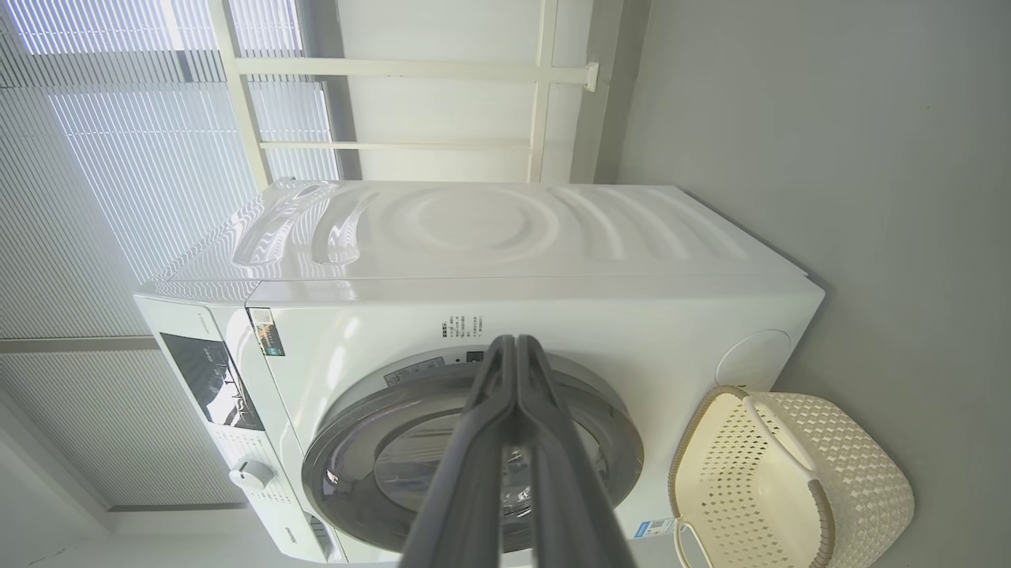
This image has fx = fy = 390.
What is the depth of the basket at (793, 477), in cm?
51.9
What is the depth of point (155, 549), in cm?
189.9
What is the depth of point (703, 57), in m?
0.77
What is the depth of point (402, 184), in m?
0.77
